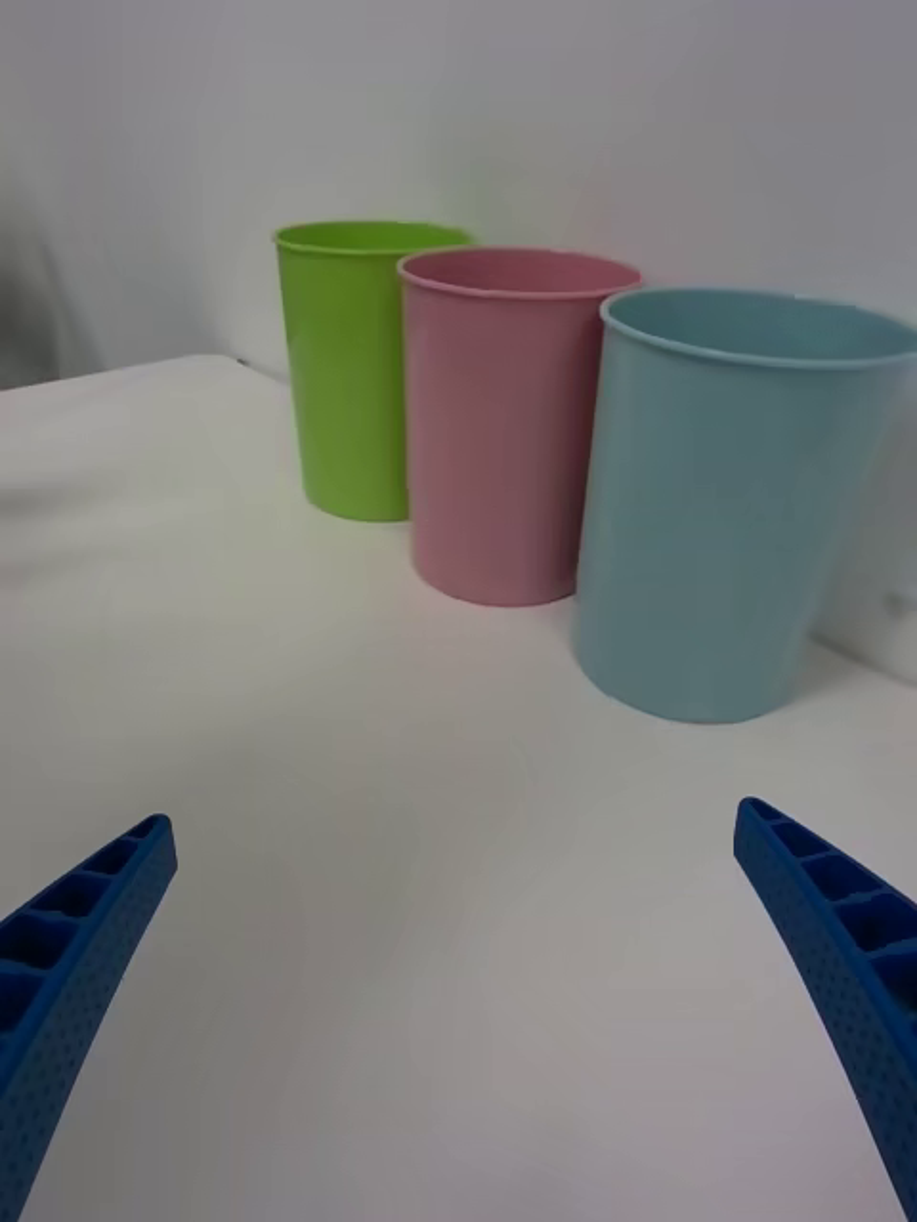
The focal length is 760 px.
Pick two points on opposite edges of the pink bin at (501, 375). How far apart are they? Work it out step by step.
True size: about 26.3 cm
Edges: (519, 249), (519, 604)
Size in the image = 604 - 249 = 355 px
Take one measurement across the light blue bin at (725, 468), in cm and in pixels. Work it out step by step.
True size: about 25.8 cm
Edges: (724, 720), (762, 294)
Size in the image = sqrt((762 - 724)^2 + (720 - 294)^2) = 428 px
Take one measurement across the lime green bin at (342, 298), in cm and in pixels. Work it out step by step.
True size: about 25.0 cm
Edges: (311, 501), (376, 222)
Size in the image = sqrt((376 - 311)^2 + (501 - 222)^2) = 286 px
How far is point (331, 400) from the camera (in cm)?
60.8
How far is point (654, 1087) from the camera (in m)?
0.286
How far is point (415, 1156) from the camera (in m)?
0.266
